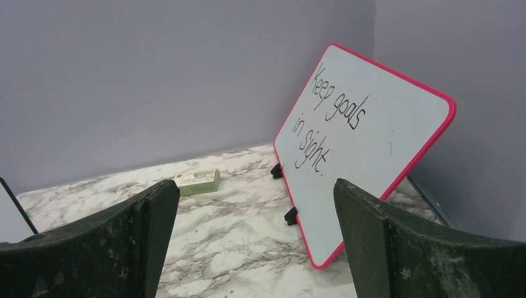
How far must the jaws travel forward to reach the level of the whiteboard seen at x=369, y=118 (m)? Something like 0.221 metres.
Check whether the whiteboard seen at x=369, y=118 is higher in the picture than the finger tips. Yes.
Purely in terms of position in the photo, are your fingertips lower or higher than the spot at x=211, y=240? The fingertips are higher in the photo.
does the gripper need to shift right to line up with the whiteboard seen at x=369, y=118 yes
